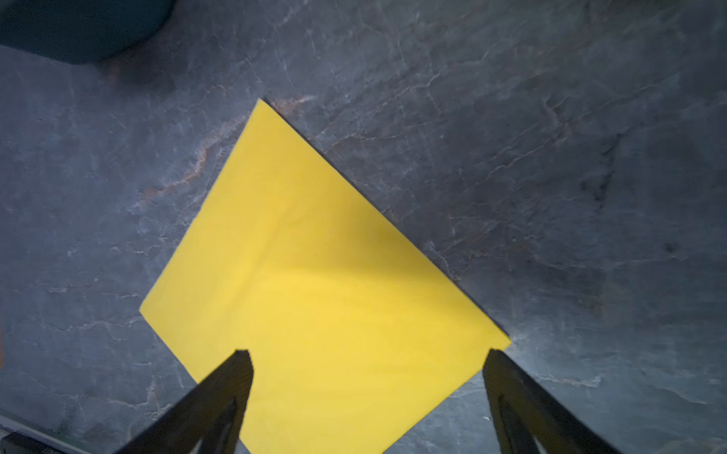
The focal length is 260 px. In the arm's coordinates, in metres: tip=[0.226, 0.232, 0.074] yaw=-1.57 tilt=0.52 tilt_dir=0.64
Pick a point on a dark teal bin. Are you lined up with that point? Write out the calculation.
Dark teal bin: pixel (66, 30)
Where the gripper would land: (397, 302)
Gap right in the image ≈ -0.208 m
Gap up in the image ≈ 0.160 m
Image right, in the arm's axes = (cos(yaw), sin(yaw)) = (cos(-1.57), sin(-1.57)) = (0.001, -1.000)
Image up, in the arm's axes = (-sin(yaw), cos(yaw)) = (1.000, 0.001)
Move = gap right × image right + gap up × image up = -0.208 × (0.001, -1.000) + 0.160 × (1.000, 0.001) = (0.160, 0.208) m
New position = tip + move = (0.226, 0.232) + (0.160, 0.208) = (0.386, 0.440) m
Distance to move = √(0.160² + 0.208²) = 0.262 m
Lined up (within 0.02 m)? 0.262 ≥ 0.02, so no
